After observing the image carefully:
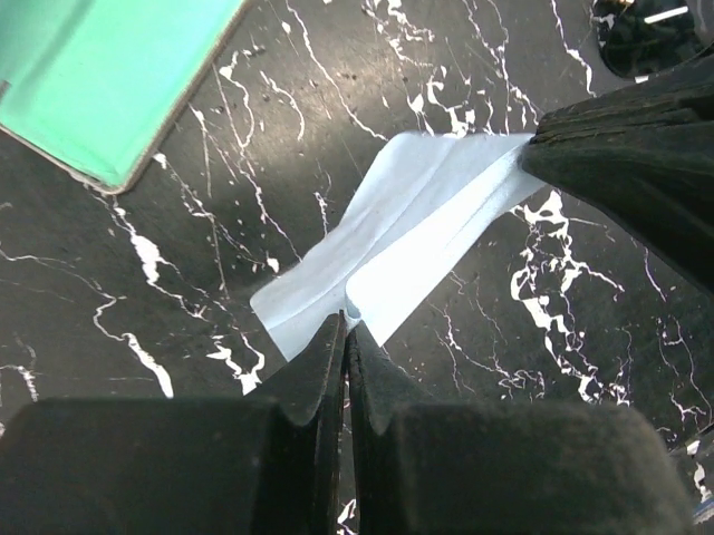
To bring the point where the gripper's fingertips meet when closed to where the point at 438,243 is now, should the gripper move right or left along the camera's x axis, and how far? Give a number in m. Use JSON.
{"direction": "right", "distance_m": 0.032}

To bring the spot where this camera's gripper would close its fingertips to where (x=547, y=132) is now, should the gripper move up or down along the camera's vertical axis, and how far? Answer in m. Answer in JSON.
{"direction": "up", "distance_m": 0.062}

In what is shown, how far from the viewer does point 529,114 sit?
269mm

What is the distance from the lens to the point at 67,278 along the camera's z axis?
23.4cm

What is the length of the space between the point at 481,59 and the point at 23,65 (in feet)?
0.774

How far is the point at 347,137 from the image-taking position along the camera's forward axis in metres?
0.249

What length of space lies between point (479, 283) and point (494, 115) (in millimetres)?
105

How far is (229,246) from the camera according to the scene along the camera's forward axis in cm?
24.8

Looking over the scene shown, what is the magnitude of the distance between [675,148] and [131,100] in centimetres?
22.8

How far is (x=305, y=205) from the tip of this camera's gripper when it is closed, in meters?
0.120

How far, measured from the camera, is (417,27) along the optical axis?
0.244 metres

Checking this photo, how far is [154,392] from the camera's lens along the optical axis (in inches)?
10.11

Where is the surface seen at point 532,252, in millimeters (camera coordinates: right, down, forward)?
(122, -12, 289)

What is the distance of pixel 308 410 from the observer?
0.233 feet

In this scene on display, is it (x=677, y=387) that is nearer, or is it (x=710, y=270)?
(x=710, y=270)

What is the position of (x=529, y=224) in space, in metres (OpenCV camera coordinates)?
(0.118, -0.030, 0.285)

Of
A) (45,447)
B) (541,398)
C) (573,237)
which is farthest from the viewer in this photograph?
(541,398)

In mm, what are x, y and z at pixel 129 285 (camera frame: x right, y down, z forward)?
(-121, 9, 241)

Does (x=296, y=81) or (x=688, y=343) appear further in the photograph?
(x=688, y=343)

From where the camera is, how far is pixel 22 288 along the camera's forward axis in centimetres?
23.0

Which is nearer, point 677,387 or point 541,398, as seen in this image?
point 541,398

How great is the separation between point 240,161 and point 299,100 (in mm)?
46

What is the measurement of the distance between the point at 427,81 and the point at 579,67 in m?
0.101

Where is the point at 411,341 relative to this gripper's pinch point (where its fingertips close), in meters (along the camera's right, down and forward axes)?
(0.042, 0.027, 0.135)

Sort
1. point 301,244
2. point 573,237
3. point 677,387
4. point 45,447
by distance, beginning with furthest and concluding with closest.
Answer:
point 677,387, point 573,237, point 301,244, point 45,447

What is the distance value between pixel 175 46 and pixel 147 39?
0.044 ft

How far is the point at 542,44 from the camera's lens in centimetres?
26.1
